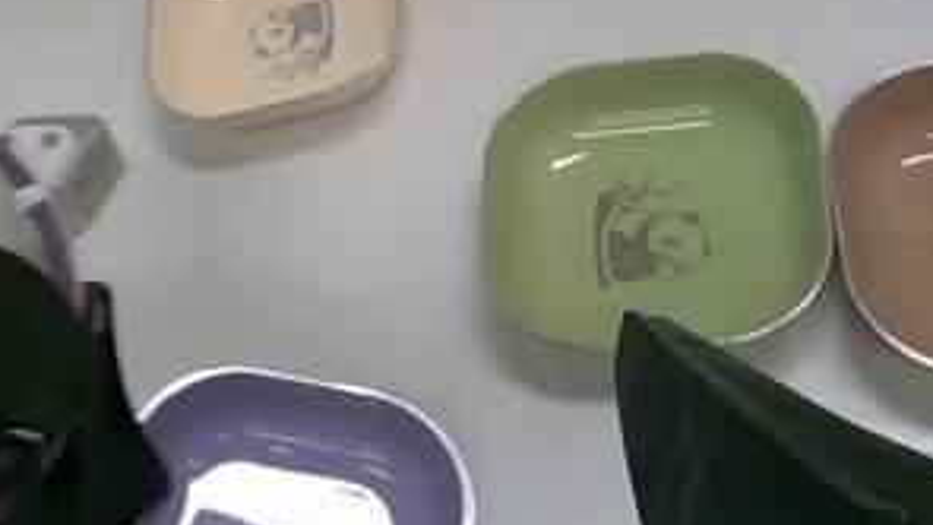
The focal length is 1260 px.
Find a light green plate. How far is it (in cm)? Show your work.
Pixel: (656, 188)
Edge pixels: (481, 214), (825, 190)
Apparent size = √((825 − 481)² + (214 − 190)²) = 345 px
Actual size ≈ 14.6 cm
Depth = focal length × actual size / apparent size = 1260 × 14.6 / 345 = 53.3 cm
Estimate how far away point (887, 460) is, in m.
0.096
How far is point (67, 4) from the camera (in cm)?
77.2
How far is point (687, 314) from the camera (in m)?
0.529
